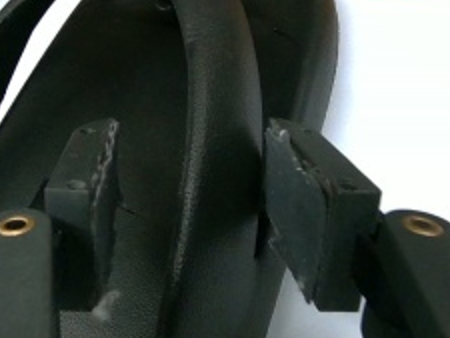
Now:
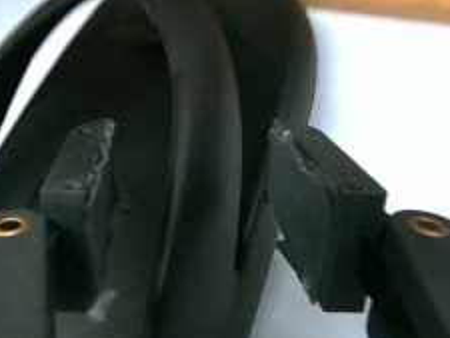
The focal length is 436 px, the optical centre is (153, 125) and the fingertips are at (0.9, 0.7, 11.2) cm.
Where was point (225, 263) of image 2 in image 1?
[246, 252]
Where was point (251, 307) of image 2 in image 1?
[269, 299]
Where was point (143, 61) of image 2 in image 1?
[151, 32]
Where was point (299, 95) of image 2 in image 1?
[319, 70]
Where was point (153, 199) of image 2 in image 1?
[158, 193]
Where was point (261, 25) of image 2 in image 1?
out of view
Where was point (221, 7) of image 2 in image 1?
out of view
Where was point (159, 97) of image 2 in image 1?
[169, 72]
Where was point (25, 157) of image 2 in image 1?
[26, 136]
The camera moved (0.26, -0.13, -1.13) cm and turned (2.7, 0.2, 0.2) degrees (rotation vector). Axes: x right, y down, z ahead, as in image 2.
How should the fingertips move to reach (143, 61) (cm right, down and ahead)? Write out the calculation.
In image 1: (151, 32)
Lens distortion: small
With the camera's turn undone = (151, 32) rotated by (-2.7, -0.2, -0.2) degrees = (149, 53)
Disparity in y = 53 − 61 = -8 px, too small to triangulate
Estimated depth ≈ 20.0 cm
Right of the camera = (x − centre x) × depth ÷ focal length = (143 − 153) × 20.0 ÷ 436 = -0.5 cm
Down from the camera = (y − centre y) × depth ÷ focal length = (61 − 125) × 20.0 ÷ 436 = -2.9 cm
Offset = (right, down, depth) − fingertips = (-0.5, -2.9, 20.0) − (0.9, 0.7, 11.2) = (-1.4, -3.6, 8.8) cm
If I closed now, would that point be between the fingertips? no
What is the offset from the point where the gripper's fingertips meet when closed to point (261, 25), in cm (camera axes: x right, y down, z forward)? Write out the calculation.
In image 1: out of view, so can't triangulate
Estimated depth ≈ 18.8 cm
Right of the camera = (x − centre x) × depth ÷ focal length = (261 − 153) × 18.8 ÷ 436 = 4.7 cm
Down from the camera = (y − centre y) × depth ÷ focal length = (25 − 125) × 18.8 ÷ 436 = -4.3 cm
Offset = (right, down, depth) − fingertips = (4.7, -4.3, 18.8) − (0.9, 0.7, 11.2) = (3.8, -5.0, 7.6) cm
If I closed now, would that point be between the fingertips? no
